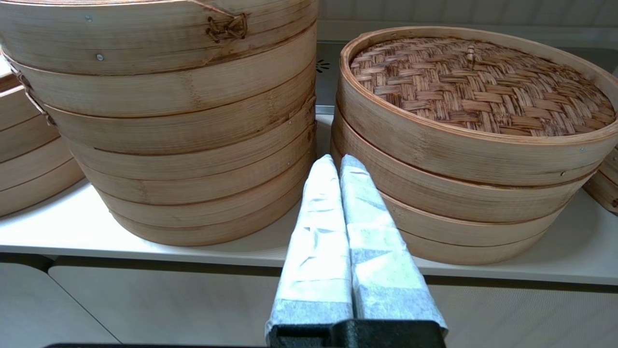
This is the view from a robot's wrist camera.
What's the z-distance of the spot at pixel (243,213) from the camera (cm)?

33.0

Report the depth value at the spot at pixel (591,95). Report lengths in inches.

12.0

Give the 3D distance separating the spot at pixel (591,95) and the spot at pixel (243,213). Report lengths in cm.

37.2

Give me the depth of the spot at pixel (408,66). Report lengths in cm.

35.0

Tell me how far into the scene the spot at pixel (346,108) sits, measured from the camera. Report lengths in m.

0.313

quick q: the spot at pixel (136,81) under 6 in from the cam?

no

